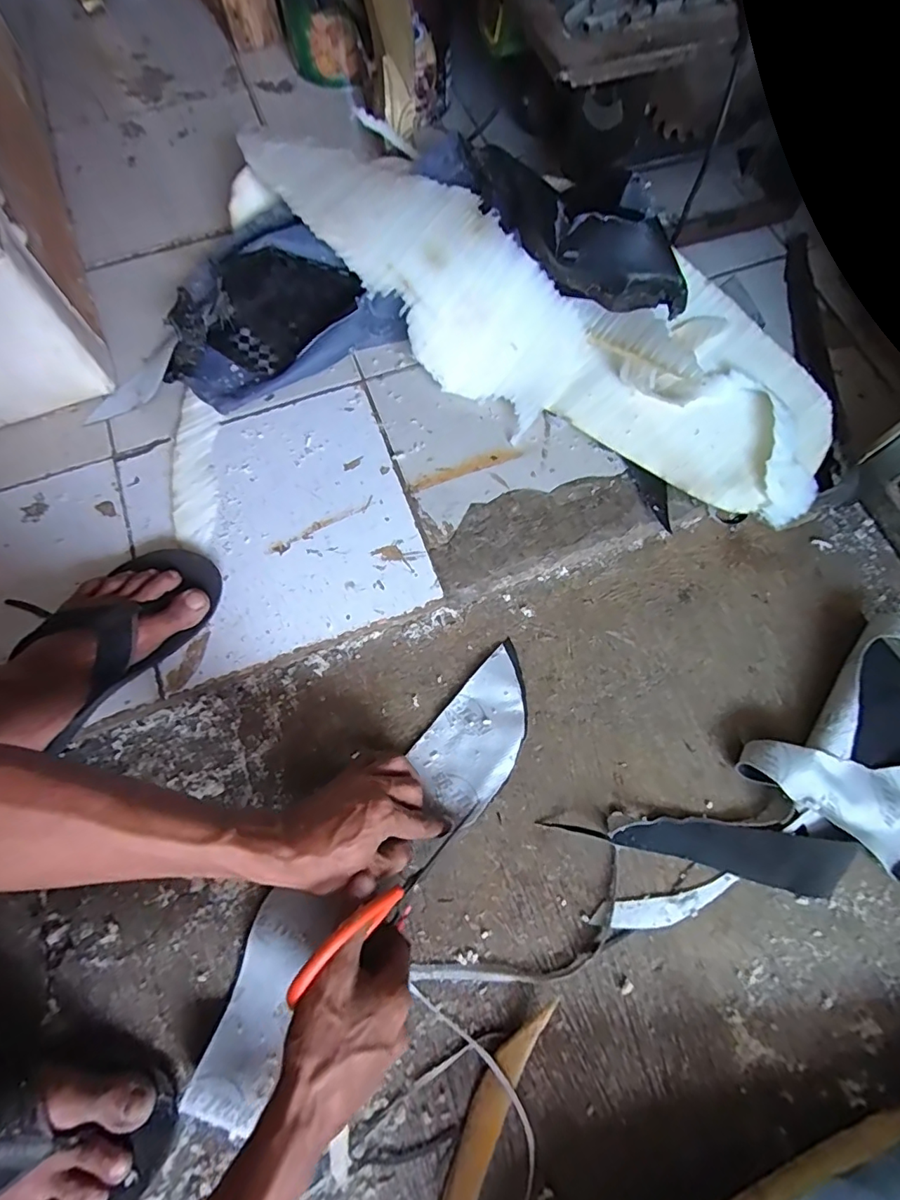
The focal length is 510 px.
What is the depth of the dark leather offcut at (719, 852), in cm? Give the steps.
Edge pixels: (537, 822), (836, 883)
Real size ≈ 27.4 cm
Size in the image = √((836 - 537)² + (883 - 822)²) = 305 px
Distance from the camera = focal length · real size / size in the image = 510 · 27.4 / 305 = 45.8 cm
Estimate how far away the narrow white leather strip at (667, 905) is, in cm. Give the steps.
Edge pixels: (611, 913), (735, 883)
Real size ≈ 11.3 cm
Size in the image = √((735 - 611)² + (913 - 883)²) = 128 px
Distance from the camera = focal length · real size / size in the image = 510 · 11.3 / 128 = 45.0 cm
